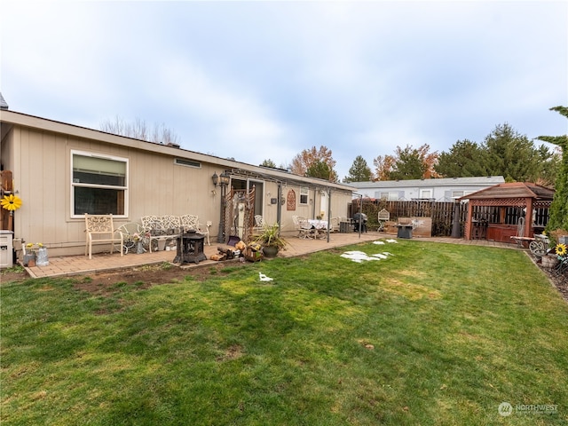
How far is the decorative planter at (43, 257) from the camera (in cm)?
477.0
